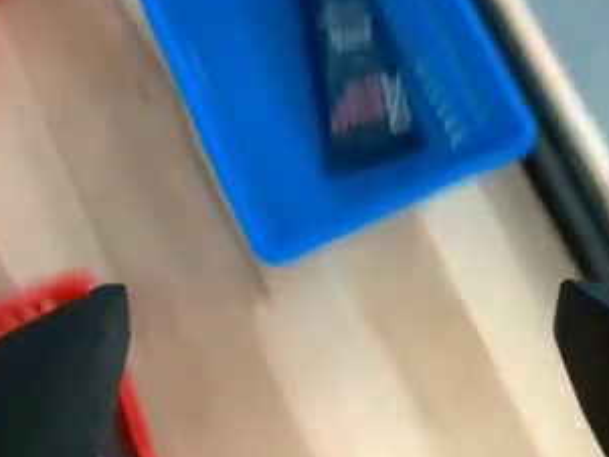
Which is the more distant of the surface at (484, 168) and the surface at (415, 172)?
surface at (415, 172)
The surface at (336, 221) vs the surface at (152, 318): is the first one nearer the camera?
yes
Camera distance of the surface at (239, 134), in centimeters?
28.4
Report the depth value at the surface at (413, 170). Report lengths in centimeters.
28.0
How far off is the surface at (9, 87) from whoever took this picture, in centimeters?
27.9
